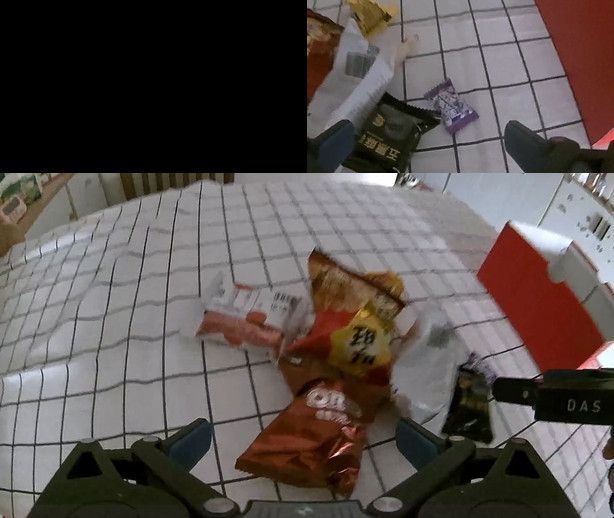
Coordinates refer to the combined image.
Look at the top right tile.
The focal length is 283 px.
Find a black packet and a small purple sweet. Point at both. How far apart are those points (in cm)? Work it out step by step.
Black packet: pixel (391, 141), depth ≈ 19.6 cm
Small purple sweet: pixel (451, 106), depth ≈ 23.1 cm
Offset across the image ≈ 5.0 cm
Depth offset = 23.1 - 19.6 = 3.5 cm
Total distance = sqrt(offset across the image^2 + depth offset^2) = sqrt(5.0^2 + 3.5^2) = 6.1 cm
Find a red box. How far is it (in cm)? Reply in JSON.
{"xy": [587, 35], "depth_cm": 19.5}
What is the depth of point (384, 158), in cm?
19.0
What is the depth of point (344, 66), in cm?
22.5
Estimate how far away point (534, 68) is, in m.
0.252
